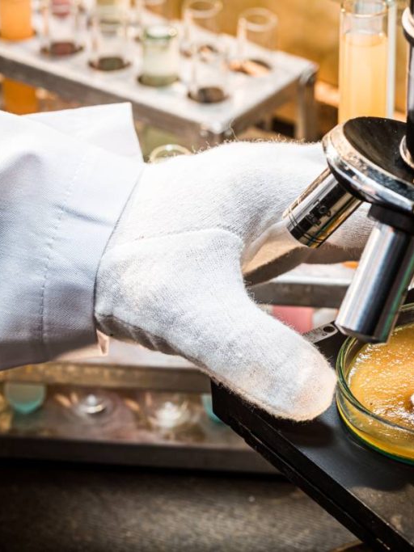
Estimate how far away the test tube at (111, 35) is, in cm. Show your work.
Edge pixels: (109, 0), (109, 71)
Real span ≈ 4.0 cm
Apparent span = 71 - 0 = 71 px
Focal length ≈ 2110 px
Distance from the camera = focal length × real span / apparent span = 2110 × 4.0 / 71 = 118.9 cm
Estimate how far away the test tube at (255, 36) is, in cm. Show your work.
Edge pixels: (256, 7), (255, 76)
Real span ≈ 4.0 cm
Apparent span = √((256 - 255)² + (76 - 7)²) = 69 px
Distance from the camera = focal length × real span / apparent span = 2110 × 4.0 / 69 = 122.3 cm
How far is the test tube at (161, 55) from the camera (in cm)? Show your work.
Edge pixels: (158, 24), (158, 87)
Real span ≈ 3.4 cm
Apparent span = 87 - 24 = 63 px
Distance from the camera = focal length × real span / apparent span = 2110 × 3.4 / 63 = 113.9 cm
